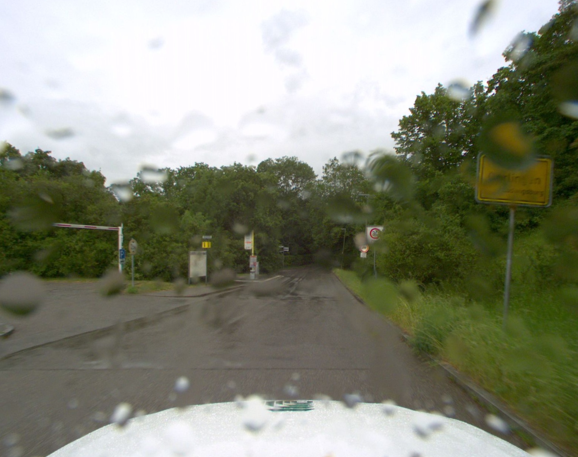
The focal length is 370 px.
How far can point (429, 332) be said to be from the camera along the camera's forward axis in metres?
5.71

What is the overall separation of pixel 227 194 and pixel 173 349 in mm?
41213

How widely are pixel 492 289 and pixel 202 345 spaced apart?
8.72m

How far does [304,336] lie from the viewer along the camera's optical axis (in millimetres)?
7409

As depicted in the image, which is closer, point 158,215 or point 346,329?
point 346,329

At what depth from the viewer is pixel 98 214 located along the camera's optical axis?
22787mm

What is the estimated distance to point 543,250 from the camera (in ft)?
35.7

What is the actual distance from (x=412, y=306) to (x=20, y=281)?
804 inches

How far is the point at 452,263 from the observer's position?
11.9 m

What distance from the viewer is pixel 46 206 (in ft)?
70.8

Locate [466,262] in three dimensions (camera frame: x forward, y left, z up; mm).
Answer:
(10106, -4835, -939)

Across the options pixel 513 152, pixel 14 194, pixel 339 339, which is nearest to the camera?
pixel 513 152

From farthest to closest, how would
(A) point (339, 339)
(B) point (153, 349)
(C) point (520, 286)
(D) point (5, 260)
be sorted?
(D) point (5, 260) > (C) point (520, 286) > (A) point (339, 339) > (B) point (153, 349)

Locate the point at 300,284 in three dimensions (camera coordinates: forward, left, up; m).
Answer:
(25.26, -0.72, -3.90)

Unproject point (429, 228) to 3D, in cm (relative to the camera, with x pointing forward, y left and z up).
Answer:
(1149, -433, -2)

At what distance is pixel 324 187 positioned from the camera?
58.8 meters

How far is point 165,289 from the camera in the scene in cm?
1675

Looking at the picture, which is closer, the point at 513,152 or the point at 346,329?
the point at 513,152

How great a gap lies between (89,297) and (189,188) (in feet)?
113

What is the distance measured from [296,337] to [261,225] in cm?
3654

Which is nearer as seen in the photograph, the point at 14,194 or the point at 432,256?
the point at 432,256

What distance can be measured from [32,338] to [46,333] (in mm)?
504

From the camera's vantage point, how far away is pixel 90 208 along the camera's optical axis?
22.9m
